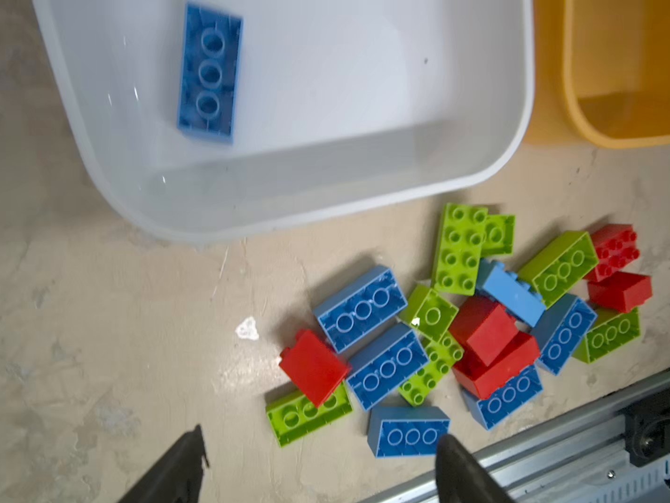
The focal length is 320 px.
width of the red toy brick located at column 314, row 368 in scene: 4.0cm
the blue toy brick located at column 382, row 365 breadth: 3.8cm
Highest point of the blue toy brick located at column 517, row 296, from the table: 3.2cm
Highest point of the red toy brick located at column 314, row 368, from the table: 4.5cm
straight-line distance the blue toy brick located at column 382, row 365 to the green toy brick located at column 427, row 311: 5.3cm
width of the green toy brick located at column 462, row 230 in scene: 3.5cm
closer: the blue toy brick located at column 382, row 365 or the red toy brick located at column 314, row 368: The red toy brick
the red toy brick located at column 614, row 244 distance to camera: 27.7cm
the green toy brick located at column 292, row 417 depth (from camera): 24.9cm
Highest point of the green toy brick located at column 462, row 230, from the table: 2.8cm
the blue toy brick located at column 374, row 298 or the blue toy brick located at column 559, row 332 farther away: The blue toy brick located at column 559, row 332
